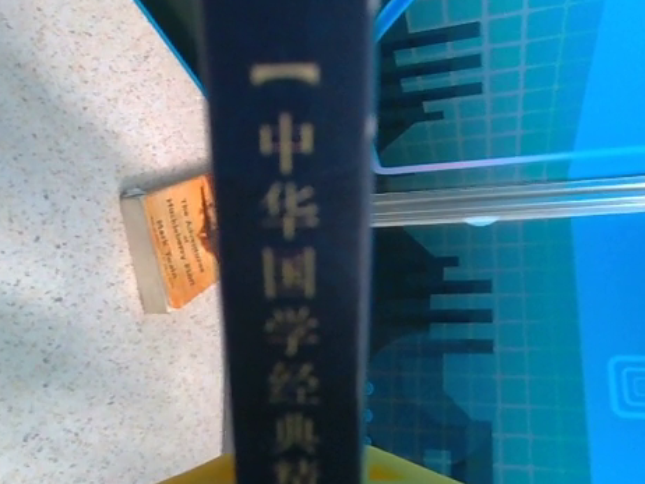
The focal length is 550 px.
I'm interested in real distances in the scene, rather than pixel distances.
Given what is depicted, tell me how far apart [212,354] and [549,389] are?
1.402ft

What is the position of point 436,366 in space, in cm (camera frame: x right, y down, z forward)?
(15.6, 17.1, 74.5)

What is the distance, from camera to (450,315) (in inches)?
30.23

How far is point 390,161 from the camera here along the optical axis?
75.9 cm

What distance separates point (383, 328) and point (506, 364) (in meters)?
0.174

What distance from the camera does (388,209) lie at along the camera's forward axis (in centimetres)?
83.7

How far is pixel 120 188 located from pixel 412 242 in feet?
1.577

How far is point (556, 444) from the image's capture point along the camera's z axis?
66.3 cm

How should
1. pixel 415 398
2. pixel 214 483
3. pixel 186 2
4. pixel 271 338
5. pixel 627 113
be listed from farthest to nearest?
pixel 415 398
pixel 627 113
pixel 186 2
pixel 214 483
pixel 271 338

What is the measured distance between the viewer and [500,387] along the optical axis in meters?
0.710

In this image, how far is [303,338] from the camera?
4.2cm

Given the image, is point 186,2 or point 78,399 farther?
point 186,2

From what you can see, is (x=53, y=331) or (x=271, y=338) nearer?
(x=271, y=338)

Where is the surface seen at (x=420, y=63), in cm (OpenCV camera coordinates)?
(10.4, -18.8, 58.9)

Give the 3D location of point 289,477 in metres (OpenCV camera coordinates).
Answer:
(-0.003, 0.020, 0.046)

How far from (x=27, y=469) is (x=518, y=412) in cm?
57.0

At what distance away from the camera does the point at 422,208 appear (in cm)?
82.5

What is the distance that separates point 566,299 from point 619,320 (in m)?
0.067

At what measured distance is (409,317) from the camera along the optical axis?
0.783 metres

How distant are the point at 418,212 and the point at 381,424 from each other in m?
0.314

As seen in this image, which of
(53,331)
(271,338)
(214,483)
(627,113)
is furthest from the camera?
(627,113)

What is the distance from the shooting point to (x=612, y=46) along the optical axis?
1.811 ft
